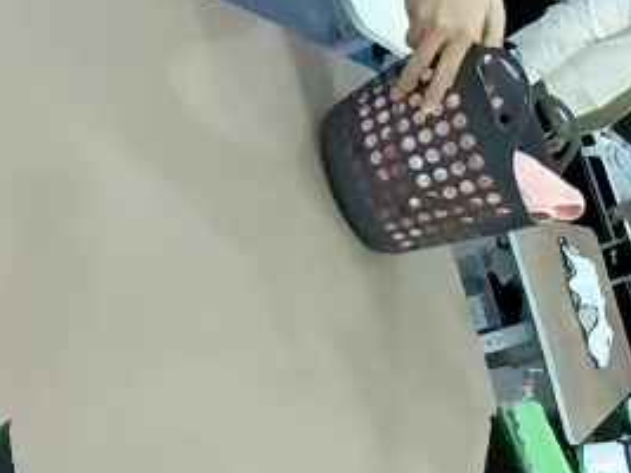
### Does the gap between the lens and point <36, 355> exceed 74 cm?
no

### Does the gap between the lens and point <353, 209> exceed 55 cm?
yes

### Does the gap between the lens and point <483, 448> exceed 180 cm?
no

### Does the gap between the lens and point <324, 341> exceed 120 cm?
no

